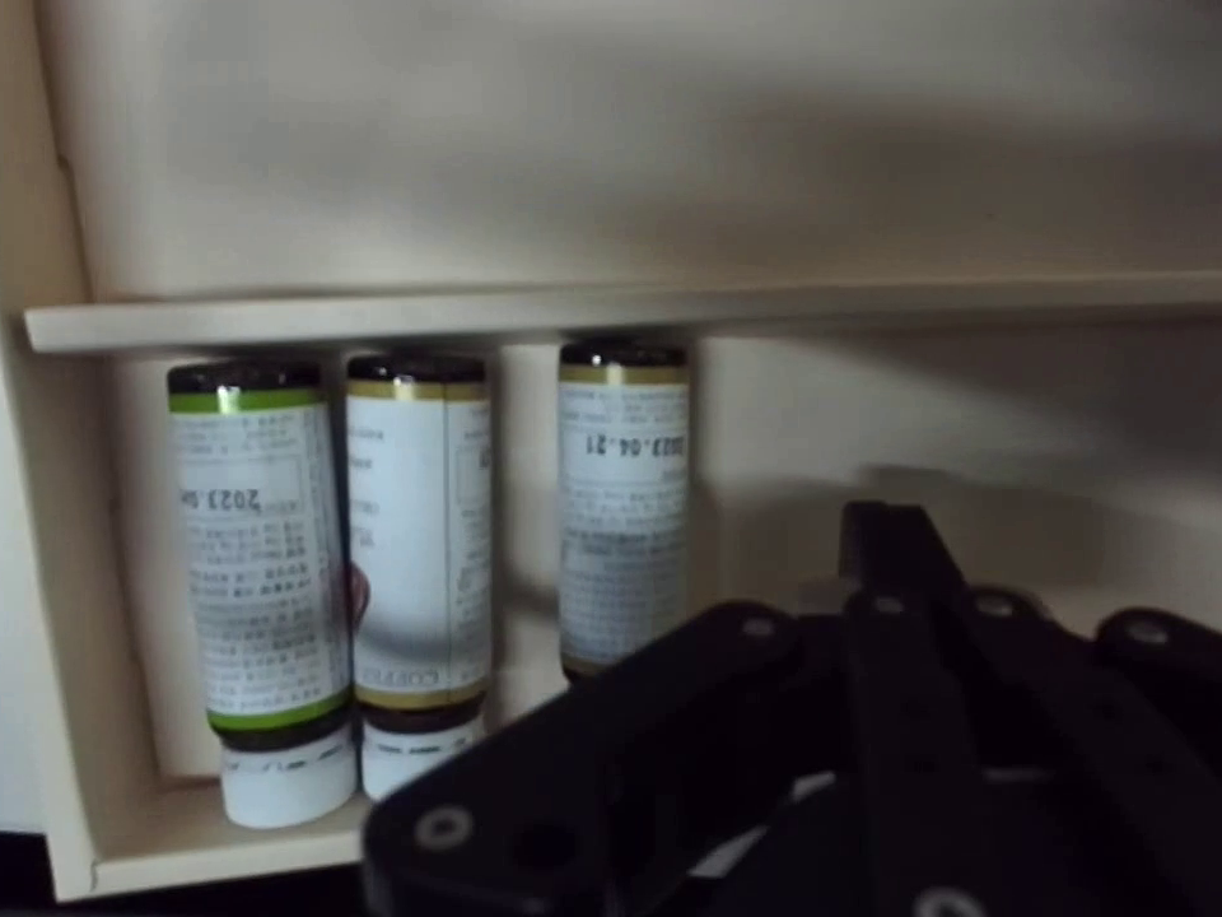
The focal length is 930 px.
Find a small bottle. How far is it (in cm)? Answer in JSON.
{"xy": [623, 377], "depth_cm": 16.4}
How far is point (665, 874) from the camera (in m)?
0.106
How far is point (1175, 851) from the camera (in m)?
0.076
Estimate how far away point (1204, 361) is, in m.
0.210
